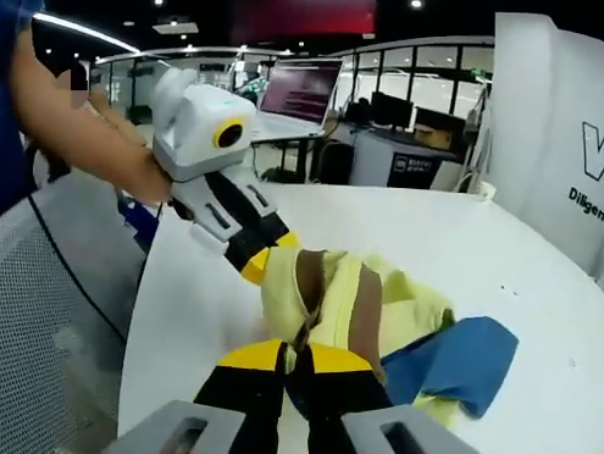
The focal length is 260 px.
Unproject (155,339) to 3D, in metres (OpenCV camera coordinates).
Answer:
(-0.193, 0.153, 0.280)

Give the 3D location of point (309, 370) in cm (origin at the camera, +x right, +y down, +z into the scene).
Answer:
(0.4, 5.7, 9.1)

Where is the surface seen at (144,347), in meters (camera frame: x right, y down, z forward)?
(-0.200, 0.157, 0.260)

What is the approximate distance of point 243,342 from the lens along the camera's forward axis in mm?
329

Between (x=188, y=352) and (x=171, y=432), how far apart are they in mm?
286

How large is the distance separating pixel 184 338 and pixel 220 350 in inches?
2.05

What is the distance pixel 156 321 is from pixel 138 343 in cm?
5.1

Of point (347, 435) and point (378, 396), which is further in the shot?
point (378, 396)

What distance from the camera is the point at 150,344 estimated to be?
0.268 m

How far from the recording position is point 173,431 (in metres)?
0.043

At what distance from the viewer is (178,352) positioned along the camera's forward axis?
275 millimetres

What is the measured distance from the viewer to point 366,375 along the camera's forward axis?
0.082m

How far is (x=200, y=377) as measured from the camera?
9.94 inches

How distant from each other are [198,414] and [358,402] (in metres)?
0.049

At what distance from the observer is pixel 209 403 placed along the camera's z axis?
0.061m

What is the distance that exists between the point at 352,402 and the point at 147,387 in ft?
0.880

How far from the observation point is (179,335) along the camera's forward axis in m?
0.303

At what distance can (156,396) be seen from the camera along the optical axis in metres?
0.206

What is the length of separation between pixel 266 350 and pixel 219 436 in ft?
0.178
